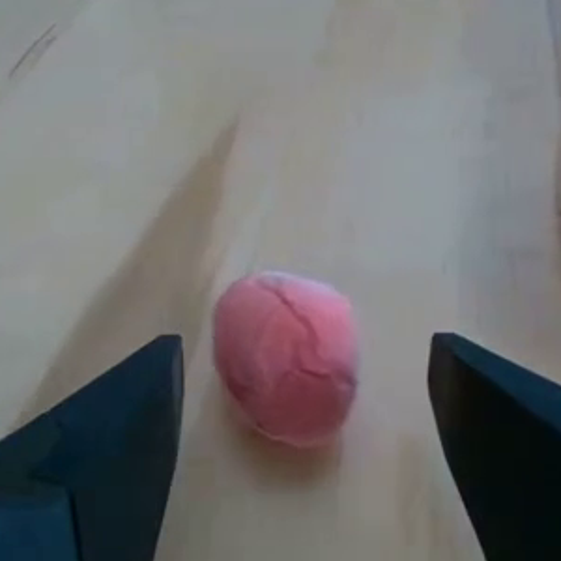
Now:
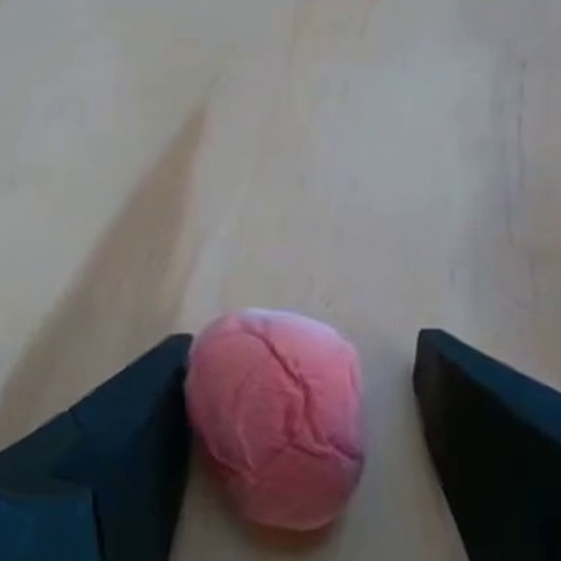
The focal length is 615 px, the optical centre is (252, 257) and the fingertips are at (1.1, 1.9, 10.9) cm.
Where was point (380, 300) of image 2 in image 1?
[384, 283]
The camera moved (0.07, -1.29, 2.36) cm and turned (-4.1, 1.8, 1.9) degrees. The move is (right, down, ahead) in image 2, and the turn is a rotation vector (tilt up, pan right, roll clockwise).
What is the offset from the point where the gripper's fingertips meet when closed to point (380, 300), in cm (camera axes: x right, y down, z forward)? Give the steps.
In image 1: (384, 283)
Lens distortion: small
With the camera's turn undone = (384, 283) rotated by (4.1, -1.8, -1.9) degrees = (364, 235)
Disparity in y = 235 - 300 = -65 px
Pixels from centre = 235 - 257 = -22 px
Depth = (focal length * move down - pixels from centre * move ahead) / disparity = (615 * (-1.29) - (-22) * 2.36) / (-65) = (-793.35 - (-51.92)) / (-65) = -741.43 / (-65) = 11.4 cm
Right of the camera = (x - centre x) * depth / focal length = (380 - 252) * 11.4 / 615 = 2.4 cm
Down from the camera = (y - centre y) * depth / focal length = (300 - 257) * 11.4 / 615 = 0.8 cm
From the fingertips = (right, down, depth) - fingertips = (2.4, 0.8, 11.4) - (1.1, 1.9, 10.9) = (1.3, -1.1, 0.5) cm
Would closing now pinch that exact spot? maybe
